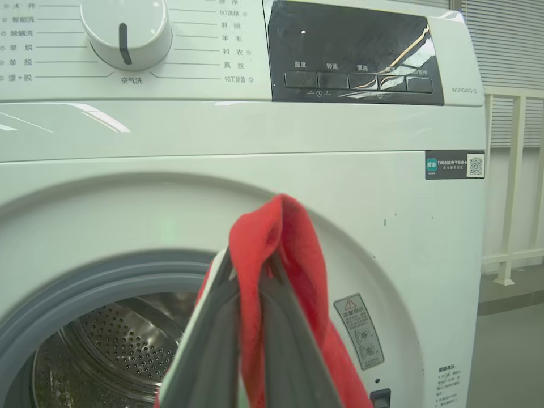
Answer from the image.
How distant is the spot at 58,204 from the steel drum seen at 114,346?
Approx. 499 mm.
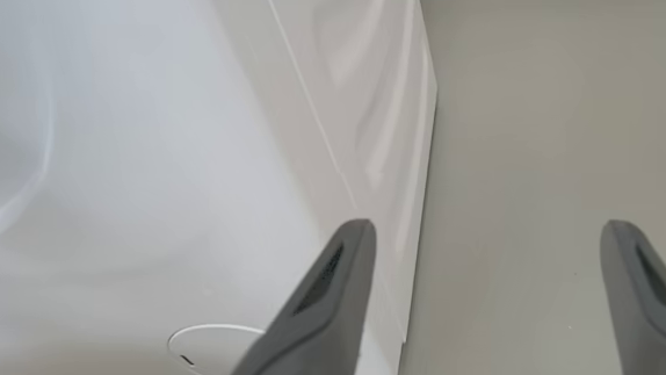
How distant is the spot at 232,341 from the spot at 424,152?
Approx. 323 mm.
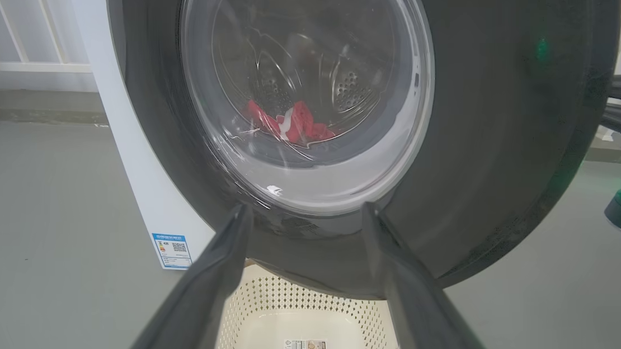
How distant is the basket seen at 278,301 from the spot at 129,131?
Approx. 427 mm.
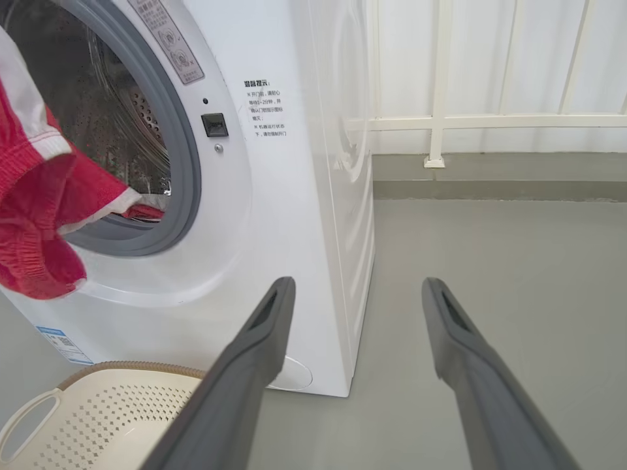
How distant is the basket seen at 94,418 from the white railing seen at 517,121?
Approx. 1385 mm.
